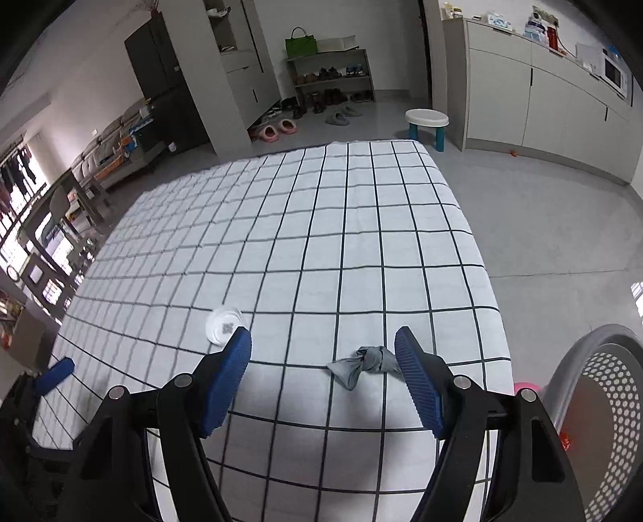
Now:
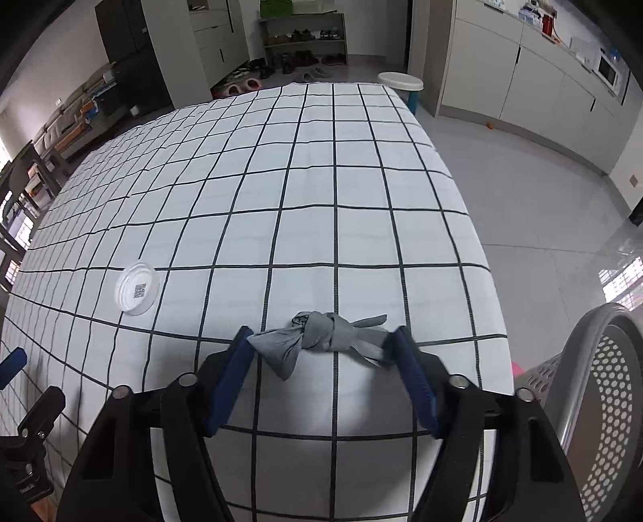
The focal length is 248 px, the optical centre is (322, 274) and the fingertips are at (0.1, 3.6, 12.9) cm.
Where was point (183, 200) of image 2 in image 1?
[257, 256]
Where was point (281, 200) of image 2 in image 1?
[341, 261]
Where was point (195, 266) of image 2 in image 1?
[277, 311]
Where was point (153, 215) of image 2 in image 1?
[231, 267]
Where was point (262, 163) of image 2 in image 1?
[321, 227]
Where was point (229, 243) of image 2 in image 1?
[304, 296]
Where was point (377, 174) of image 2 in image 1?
[412, 237]
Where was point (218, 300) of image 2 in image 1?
[298, 337]
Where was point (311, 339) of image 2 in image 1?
[369, 364]
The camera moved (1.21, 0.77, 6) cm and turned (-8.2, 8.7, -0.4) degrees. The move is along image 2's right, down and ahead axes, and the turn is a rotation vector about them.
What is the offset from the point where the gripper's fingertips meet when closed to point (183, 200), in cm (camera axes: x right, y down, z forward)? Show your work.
In image 1: (257, 256)
Lens distortion: too large to triangulate
Estimated depth ≈ 18.3 cm
Right of the camera ≈ -12.0 cm
Down from the camera ≈ -6.4 cm
From the fingertips = (right, down, depth) - fingertips = (-12.0, -6.4, 18.3) - (0.1, 3.6, 12.9) = (-12.1, -10.0, 5.4) cm
Would closing now pinch that exact spot? no
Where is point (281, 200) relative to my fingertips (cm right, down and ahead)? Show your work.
In image 1: (341, 261)
Lens distortion: too large to triangulate
Estimated depth ≈ 17.1 cm
Right of the camera ≈ -2.9 cm
Down from the camera ≈ -5.3 cm
From the fingertips = (right, down, depth) - fingertips = (-2.9, -5.3, 17.1) - (0.1, 3.6, 12.9) = (-3.0, -8.9, 4.2) cm
Would closing now pinch that exact spot? no
